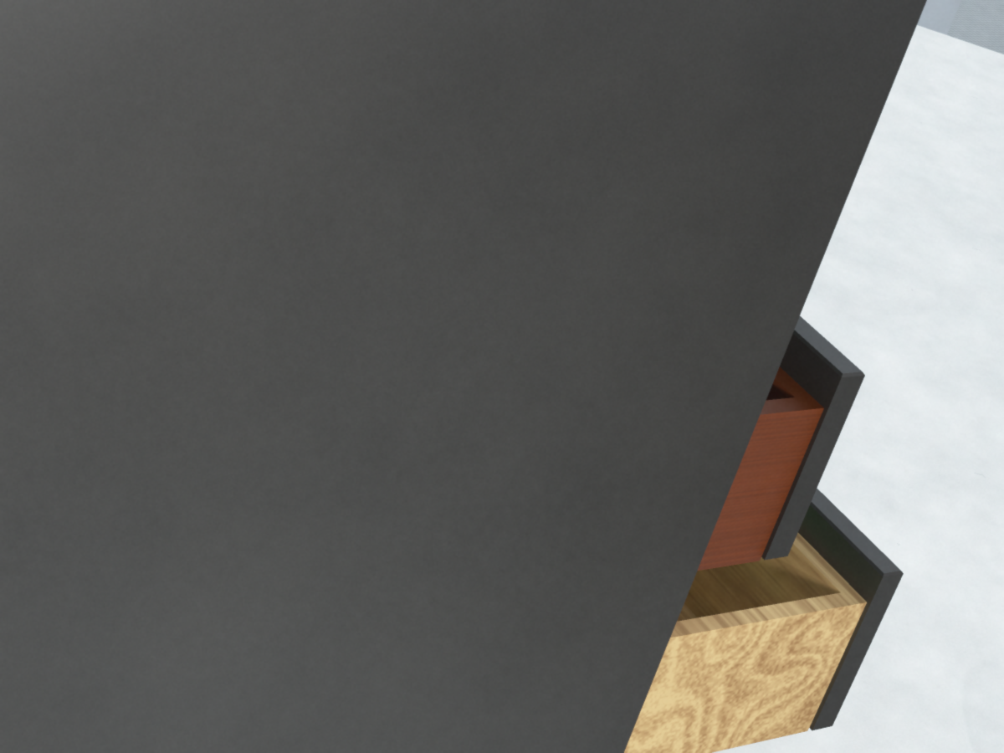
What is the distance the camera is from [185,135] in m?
0.506

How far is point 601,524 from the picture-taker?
682mm

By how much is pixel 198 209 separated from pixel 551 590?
22.4 cm

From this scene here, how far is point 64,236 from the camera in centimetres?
50.5

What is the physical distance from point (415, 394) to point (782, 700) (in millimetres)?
320

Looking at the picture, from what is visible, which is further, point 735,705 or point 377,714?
point 735,705

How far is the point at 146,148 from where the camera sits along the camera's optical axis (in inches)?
19.78

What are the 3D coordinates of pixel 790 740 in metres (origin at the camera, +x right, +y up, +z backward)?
(0.151, -0.191, -1.071)

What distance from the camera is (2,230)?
0.495m

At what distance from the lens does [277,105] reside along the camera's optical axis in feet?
1.691

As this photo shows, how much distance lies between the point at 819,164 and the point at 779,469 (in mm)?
160

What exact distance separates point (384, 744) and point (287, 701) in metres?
0.053

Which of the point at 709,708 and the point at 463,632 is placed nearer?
the point at 463,632

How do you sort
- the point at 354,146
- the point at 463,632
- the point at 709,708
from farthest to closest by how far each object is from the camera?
the point at 709,708 > the point at 463,632 > the point at 354,146

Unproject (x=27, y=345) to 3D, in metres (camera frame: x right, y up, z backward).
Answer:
(-0.121, 0.008, -0.518)

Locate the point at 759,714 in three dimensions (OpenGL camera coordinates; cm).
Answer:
(10.7, -14.1, -85.2)

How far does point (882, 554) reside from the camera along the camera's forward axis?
849mm

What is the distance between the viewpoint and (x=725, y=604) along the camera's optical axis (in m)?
0.907

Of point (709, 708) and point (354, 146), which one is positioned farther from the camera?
point (709, 708)

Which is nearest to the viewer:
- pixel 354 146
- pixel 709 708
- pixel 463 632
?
pixel 354 146

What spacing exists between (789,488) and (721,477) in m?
0.076

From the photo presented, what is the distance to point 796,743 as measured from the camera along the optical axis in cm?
107.0

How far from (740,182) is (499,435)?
0.350ft
